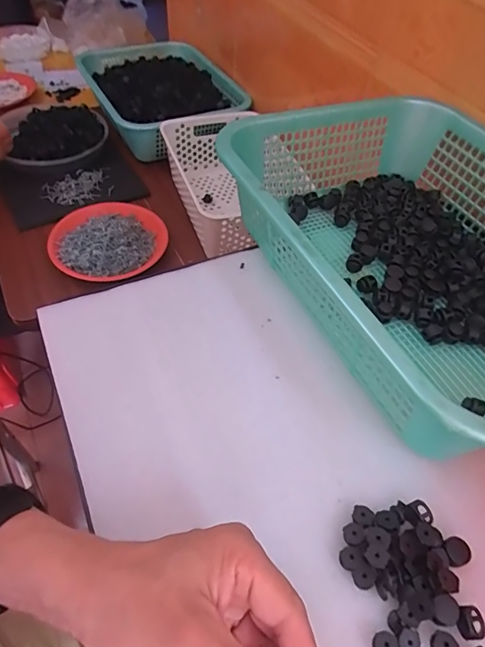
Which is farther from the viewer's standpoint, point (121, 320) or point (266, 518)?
point (121, 320)

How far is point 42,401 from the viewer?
1.14 metres

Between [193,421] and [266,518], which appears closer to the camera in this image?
[266,518]

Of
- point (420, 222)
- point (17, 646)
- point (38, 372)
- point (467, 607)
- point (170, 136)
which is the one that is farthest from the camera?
point (38, 372)

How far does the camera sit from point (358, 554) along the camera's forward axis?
0.28 m

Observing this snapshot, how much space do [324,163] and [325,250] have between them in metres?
0.12

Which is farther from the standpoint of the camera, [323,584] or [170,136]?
[170,136]

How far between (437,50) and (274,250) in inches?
13.99

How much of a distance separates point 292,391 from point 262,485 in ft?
0.27

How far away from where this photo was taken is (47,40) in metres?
1.40

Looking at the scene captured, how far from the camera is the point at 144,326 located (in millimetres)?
402

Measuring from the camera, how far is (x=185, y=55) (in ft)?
3.80

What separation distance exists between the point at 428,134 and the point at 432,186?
6.1 cm

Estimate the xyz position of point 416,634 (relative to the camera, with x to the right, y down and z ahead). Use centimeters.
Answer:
(10.2, 18.2, 25.8)

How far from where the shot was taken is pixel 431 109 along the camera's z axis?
50.9 cm

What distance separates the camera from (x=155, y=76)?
1149 mm

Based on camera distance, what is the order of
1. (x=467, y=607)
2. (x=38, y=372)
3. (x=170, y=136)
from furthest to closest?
(x=38, y=372) > (x=170, y=136) > (x=467, y=607)

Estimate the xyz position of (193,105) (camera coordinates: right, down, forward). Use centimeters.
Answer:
(-11.4, -50.1, 101.4)

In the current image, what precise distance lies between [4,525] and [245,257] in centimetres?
31.8

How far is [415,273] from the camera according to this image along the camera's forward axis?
44.2 centimetres

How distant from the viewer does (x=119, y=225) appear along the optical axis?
29.94 inches

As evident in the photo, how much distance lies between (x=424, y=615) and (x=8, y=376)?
1.11 meters

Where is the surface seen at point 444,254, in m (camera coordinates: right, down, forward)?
(0.212, -0.073, 0.464)
